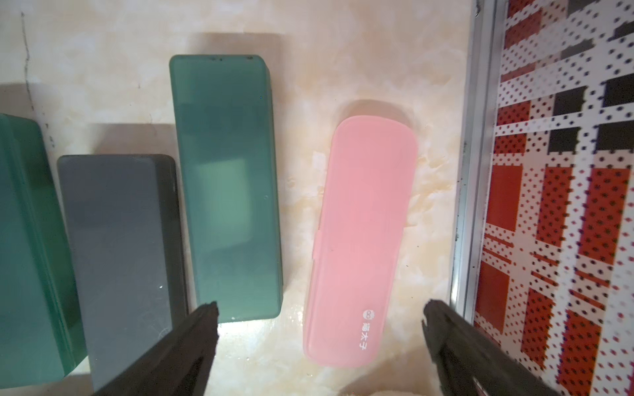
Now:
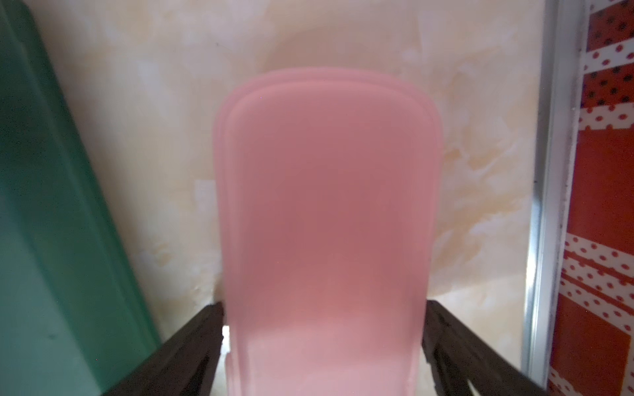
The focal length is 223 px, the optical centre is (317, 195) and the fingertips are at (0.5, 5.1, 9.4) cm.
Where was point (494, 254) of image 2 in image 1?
[438, 210]
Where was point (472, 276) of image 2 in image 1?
[427, 219]
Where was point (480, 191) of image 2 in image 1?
[433, 178]
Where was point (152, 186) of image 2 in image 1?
[295, 151]
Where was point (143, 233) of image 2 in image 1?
[286, 171]
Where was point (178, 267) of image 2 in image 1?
[296, 190]
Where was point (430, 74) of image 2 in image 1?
[416, 124]
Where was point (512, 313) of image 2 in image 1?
[445, 243]
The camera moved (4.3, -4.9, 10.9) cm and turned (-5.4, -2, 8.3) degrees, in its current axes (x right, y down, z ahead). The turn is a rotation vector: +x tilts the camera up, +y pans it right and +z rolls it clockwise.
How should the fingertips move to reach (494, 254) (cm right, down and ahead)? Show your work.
In image 1: (438, 210)
Lens distortion: small
With the camera's turn undone = (438, 210) rotated by (5.4, 2, -8.3) degrees = (448, 171)
Parallax in y = 171 - 254 = -83 px
Pixels from centre = 171 - 195 = -24 px
Depth = (focal length · move down - pixels from centre · move ahead) / parallax = (223 · (-4.9) - (-24) · 10.9) / (-83) = (-1092.7 - (-261.6)) / (-83) = -831.1 / (-83) = 10.0 cm
Right of the camera = (x - centre x) · depth / focal length = (494 - 317) · 10.0 / 223 = 7.9 cm
Down from the camera = (y - centre y) · depth / focal length = (254 - 195) · 10.0 / 223 = 2.6 cm
Offset = (right, down, depth) - fingertips = (7.9, 2.6, 10.0) - (0.5, 5.1, 9.4) = (7.4, -2.5, 0.6) cm
Between the fingers? no
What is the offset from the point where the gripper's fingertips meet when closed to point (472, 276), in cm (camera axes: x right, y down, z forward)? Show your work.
In image 1: (427, 219)
Lens distortion: small
With the camera's turn undone = (427, 219) rotated by (5.4, 2, -8.3) degrees = (437, 181)
Parallax in y = 181 - 276 = -95 px
Pixels from centre = 181 - 195 = -14 px
Depth = (focal length · move down - pixels from centre · move ahead) / parallax = (223 · (-4.9) - (-14) · 10.9) / (-95) = (-1092.7 - (-152.6)) / (-95) = -940.1 / (-95) = 9.9 cm
Right of the camera ≈ 6.9 cm
Down from the camera ≈ 3.3 cm
Offset = (right, down, depth) - fingertips = (6.9, 3.3, 9.9) - (0.5, 5.1, 9.4) = (6.4, -1.8, 0.5) cm
Between the fingers? no
